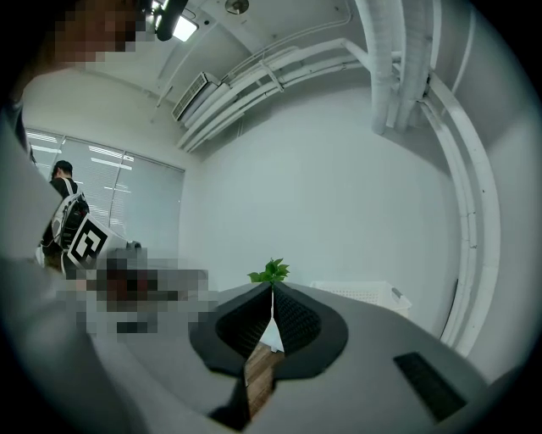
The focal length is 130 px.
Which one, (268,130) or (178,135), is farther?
(178,135)

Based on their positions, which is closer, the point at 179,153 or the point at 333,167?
the point at 333,167

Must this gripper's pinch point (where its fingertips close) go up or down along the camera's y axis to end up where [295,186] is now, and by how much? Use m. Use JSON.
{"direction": "up", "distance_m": 0.322}

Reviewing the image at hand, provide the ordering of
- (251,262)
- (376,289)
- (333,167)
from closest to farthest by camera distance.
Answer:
(376,289) < (333,167) < (251,262)

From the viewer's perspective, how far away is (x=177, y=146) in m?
1.806

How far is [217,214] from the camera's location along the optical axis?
1714mm

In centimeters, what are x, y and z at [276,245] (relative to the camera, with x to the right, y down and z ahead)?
(3.7, 26.6, 117.1)

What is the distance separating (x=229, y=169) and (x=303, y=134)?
108.2 centimetres

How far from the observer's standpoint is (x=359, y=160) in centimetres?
85.4

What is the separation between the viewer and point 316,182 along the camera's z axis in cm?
103.1

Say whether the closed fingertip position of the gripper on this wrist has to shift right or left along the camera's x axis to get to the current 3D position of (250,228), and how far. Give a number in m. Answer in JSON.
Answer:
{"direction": "left", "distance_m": 0.232}

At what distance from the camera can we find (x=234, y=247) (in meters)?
1.465

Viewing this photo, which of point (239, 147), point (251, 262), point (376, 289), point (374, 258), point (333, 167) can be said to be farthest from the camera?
point (239, 147)

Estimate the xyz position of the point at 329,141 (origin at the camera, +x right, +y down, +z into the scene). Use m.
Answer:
(0.510, -0.673, 0.990)

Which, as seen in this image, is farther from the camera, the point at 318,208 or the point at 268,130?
the point at 268,130

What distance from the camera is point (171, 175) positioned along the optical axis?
1.786 metres

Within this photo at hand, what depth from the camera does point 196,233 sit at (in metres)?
1.983

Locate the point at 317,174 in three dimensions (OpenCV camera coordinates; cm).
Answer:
(38.2, -36.4, 103.4)

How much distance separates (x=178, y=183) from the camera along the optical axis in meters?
1.890

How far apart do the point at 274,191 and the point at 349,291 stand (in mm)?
1015

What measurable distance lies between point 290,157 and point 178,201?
1.947m

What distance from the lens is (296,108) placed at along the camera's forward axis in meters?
1.203

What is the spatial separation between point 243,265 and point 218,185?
1.200 meters

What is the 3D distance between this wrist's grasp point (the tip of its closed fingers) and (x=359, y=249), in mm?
966

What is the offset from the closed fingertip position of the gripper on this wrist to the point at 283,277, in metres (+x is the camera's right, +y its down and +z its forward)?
(0.078, 0.348, 0.690)

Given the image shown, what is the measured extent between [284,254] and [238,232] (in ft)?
2.057

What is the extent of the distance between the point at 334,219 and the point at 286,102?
1521 mm
